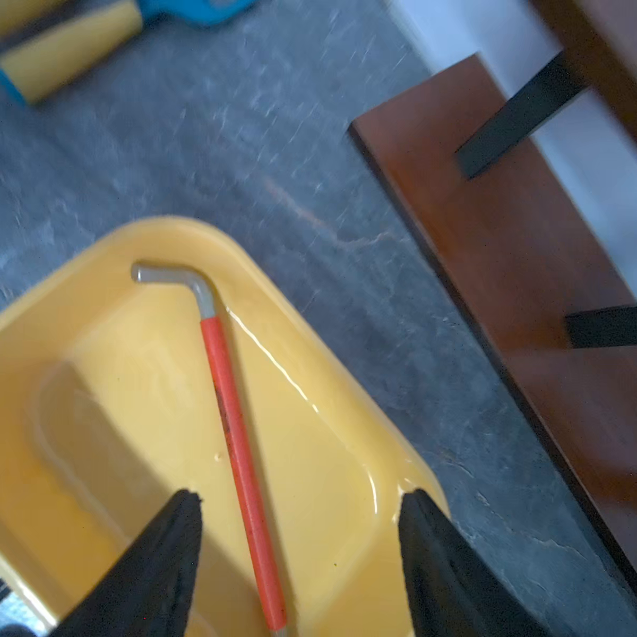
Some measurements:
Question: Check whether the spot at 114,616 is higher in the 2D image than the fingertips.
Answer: no

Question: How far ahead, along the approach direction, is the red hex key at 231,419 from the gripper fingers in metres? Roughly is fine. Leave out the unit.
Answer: 0.10

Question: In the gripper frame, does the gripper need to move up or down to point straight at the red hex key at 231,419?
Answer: down

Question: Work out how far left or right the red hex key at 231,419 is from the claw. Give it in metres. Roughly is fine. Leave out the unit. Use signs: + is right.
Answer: -0.04

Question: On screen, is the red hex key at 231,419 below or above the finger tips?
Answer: above

